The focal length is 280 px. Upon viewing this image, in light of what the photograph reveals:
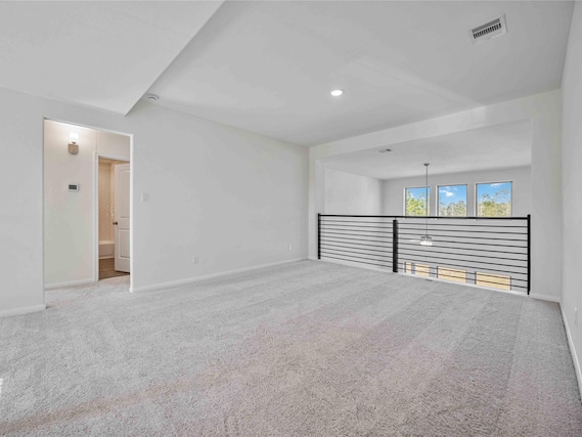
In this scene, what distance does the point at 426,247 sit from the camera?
31.1 feet

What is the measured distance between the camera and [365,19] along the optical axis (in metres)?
2.15

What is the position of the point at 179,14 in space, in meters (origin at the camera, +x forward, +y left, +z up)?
(1.83, 0.73, 1.33)

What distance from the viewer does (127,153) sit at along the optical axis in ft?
15.0

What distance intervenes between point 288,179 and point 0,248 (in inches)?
172

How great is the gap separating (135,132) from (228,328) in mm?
2803

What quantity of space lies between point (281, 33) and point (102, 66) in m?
1.56

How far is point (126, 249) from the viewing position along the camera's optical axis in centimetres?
486

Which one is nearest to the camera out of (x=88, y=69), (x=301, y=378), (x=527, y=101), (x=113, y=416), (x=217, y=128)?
(x=113, y=416)

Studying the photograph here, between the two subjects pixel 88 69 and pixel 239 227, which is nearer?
pixel 88 69

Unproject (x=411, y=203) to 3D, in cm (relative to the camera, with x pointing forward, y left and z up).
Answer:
(1038, -442, 56)

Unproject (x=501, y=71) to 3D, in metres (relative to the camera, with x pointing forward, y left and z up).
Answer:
(2.95, -2.19, 1.53)

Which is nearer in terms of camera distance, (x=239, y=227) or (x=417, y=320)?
(x=417, y=320)

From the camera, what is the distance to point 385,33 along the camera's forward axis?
91.1 inches

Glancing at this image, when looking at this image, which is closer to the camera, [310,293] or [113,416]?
[113,416]

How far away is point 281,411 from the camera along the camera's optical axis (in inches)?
57.9

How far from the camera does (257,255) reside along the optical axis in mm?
5189

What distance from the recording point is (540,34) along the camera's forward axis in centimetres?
235

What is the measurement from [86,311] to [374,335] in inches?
115

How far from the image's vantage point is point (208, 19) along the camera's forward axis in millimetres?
1972

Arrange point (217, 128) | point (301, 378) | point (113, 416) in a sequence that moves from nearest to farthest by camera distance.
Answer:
point (113, 416)
point (301, 378)
point (217, 128)

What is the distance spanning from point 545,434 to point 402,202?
31.9 ft

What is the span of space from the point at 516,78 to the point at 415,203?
24.8 feet
